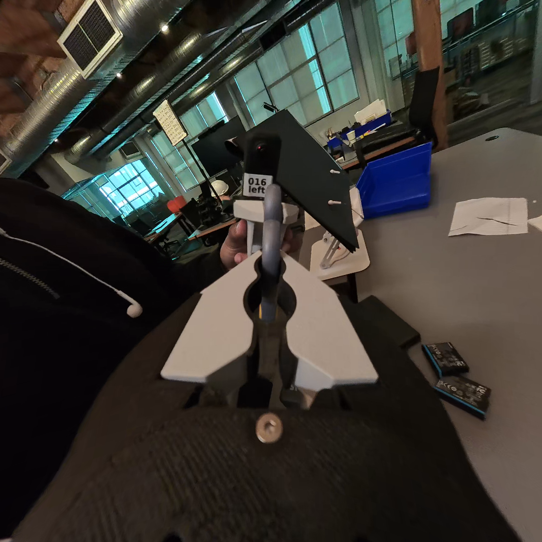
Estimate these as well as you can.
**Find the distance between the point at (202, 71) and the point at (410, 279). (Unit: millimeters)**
The distance is about 6289 mm.

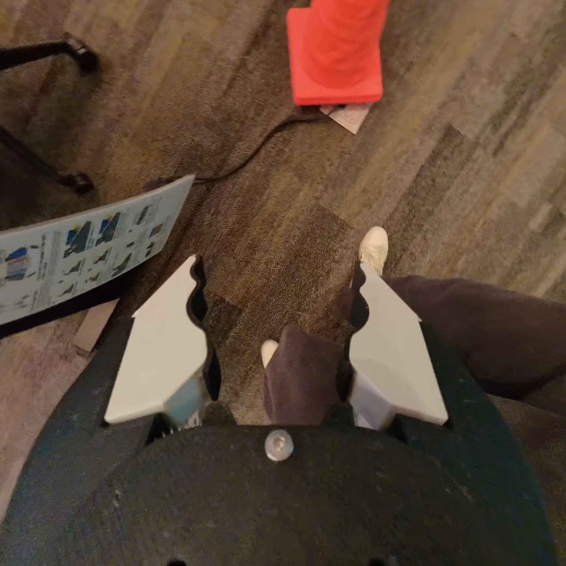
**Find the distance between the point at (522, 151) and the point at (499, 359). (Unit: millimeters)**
The distance is about 1109 mm.

